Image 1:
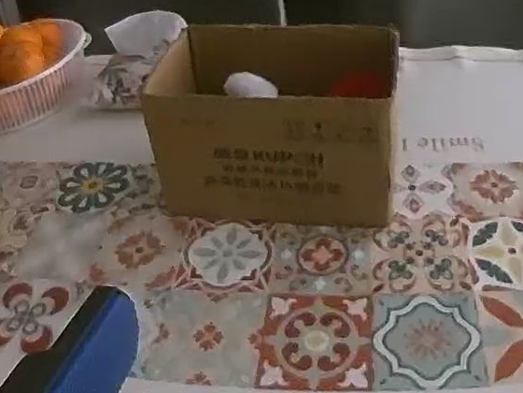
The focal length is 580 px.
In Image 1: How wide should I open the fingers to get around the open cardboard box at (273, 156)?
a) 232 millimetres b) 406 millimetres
a) 232 millimetres

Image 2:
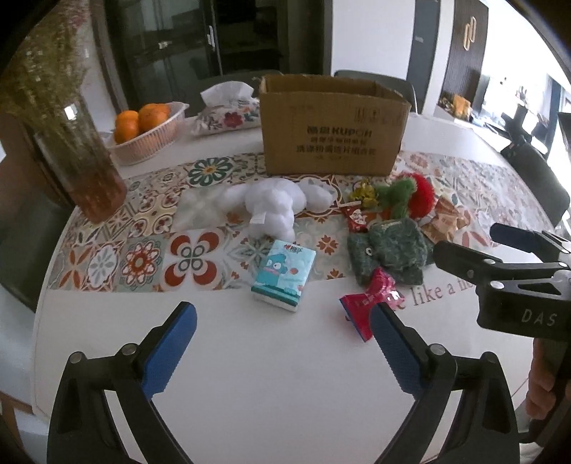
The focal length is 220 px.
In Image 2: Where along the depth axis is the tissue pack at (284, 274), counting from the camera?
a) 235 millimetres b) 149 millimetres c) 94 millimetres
a) 235 millimetres

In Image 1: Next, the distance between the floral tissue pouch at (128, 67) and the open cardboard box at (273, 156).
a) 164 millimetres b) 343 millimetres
b) 343 millimetres

